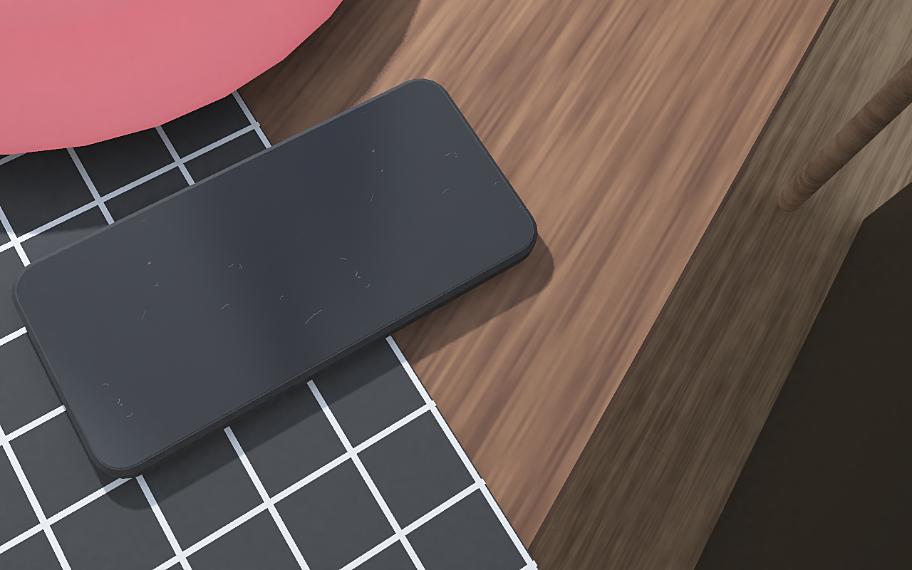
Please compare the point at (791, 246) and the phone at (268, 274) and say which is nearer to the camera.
The phone at (268, 274), I think.
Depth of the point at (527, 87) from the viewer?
The camera is 0.317 metres from the point at (527, 87).
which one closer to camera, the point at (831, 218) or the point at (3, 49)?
The point at (3, 49) is nearer.
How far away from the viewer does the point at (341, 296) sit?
Roughly 0.275 metres from the viewpoint.
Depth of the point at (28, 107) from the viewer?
Maybe 0.280 metres.
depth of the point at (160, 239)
It's 0.276 metres away.
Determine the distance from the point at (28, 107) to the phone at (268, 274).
Best guess: 0.091 metres.
